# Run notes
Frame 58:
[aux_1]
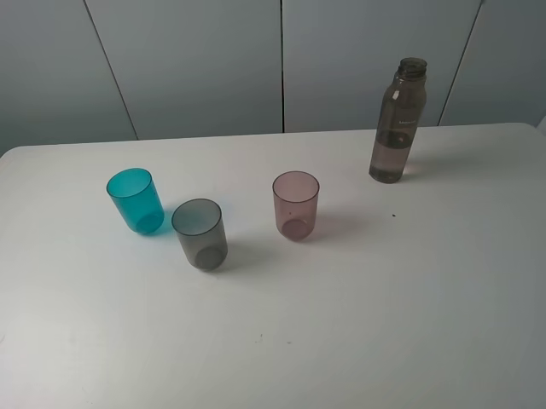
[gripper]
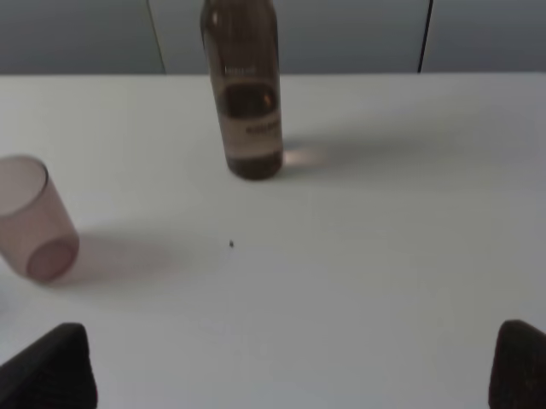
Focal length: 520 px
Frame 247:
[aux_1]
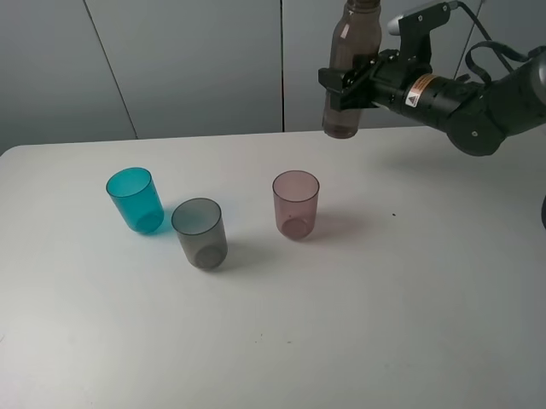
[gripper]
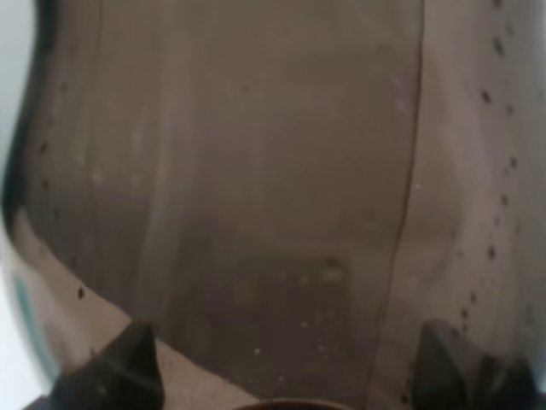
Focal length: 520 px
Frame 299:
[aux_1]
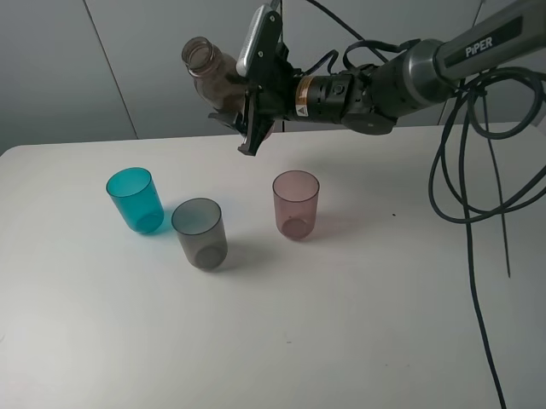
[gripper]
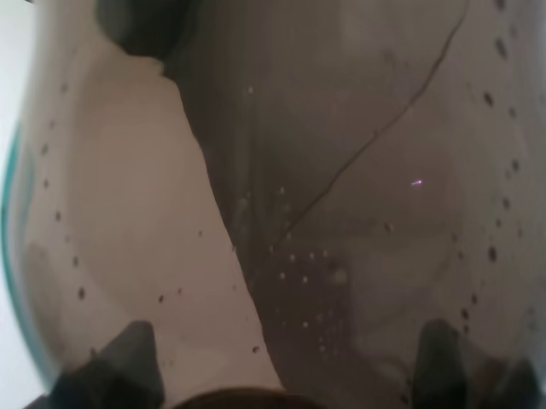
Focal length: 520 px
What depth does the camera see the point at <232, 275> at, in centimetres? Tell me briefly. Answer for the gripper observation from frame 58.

The depth is 45.4 centimeters.

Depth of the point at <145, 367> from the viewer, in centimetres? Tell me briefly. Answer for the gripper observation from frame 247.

I'd say 10.6 centimeters.

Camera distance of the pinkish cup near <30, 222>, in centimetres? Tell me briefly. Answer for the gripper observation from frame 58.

It's about 40.6 centimeters away.

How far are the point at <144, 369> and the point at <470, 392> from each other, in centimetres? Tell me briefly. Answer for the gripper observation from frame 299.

roughly 6.1 centimeters

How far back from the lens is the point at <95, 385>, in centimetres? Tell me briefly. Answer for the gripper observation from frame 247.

About 9.1 centimeters from the camera.

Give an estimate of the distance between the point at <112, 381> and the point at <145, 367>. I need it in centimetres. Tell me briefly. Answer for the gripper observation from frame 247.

I get 1.2 centimeters.

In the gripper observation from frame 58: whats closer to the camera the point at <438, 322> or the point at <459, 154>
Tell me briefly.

The closer one is the point at <438, 322>.

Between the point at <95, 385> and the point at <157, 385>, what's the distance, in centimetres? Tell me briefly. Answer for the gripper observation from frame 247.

That's roughly 3.3 centimeters.

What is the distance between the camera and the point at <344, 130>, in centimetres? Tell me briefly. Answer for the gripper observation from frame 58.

56.8 centimeters from the camera.

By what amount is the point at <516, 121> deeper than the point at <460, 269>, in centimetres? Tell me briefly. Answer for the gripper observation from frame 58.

About 11.7 centimeters.

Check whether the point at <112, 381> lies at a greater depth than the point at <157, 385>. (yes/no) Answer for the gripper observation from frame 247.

No.

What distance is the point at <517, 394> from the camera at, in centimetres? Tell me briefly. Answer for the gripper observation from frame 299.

8.3 centimeters or so.

